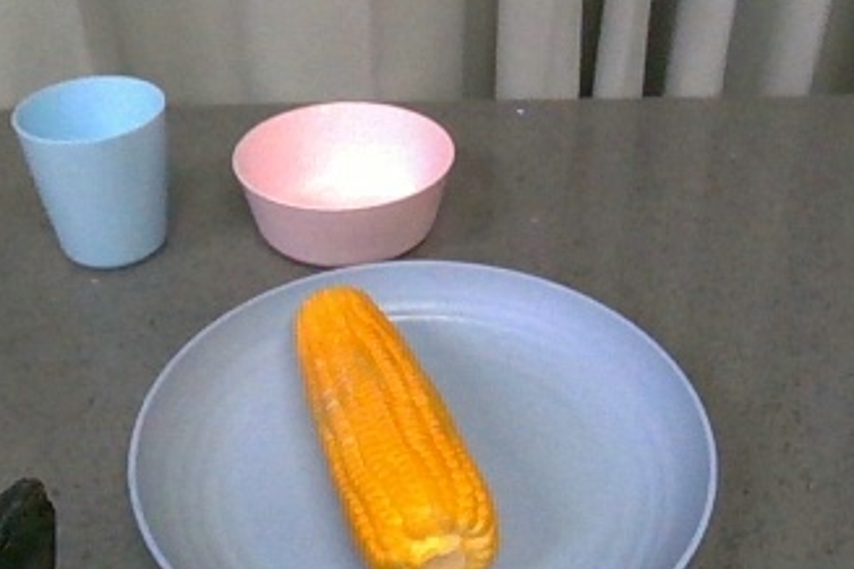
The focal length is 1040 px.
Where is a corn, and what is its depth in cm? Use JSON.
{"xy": [413, 494], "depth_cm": 35.0}
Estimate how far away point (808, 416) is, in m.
0.454
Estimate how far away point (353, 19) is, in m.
0.684
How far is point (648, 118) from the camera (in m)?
0.702
